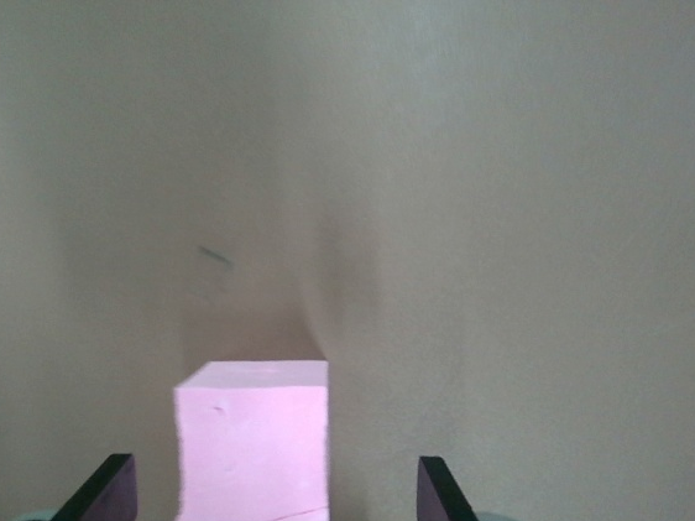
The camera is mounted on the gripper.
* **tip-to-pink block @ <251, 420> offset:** Left: 1.1 cm, up: 1.6 cm, forward: 2.0 cm.
